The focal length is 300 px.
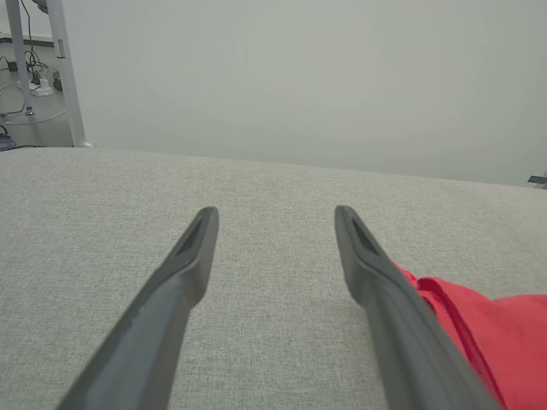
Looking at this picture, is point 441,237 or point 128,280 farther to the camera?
point 441,237

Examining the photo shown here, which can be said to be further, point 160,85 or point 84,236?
point 160,85

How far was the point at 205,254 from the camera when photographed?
86 millimetres

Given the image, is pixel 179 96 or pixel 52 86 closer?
pixel 179 96

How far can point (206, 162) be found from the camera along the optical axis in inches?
16.47

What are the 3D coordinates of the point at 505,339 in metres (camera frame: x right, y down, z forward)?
(0.155, 0.090, 0.196)

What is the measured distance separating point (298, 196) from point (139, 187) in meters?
0.188

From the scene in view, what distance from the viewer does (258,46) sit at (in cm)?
55.6

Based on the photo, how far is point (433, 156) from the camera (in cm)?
73.0

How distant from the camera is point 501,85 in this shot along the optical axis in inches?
24.91

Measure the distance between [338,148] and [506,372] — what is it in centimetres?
57.7

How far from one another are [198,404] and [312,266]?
138 mm

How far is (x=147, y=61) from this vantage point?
55.9 centimetres

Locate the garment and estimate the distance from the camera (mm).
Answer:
(542, 350), 195 mm

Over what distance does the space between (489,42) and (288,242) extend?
2.057 feet

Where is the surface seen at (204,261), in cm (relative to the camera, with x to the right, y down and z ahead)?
(-2.0, 1.6, 8.4)

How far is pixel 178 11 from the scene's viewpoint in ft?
1.671

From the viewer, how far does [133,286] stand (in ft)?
0.734
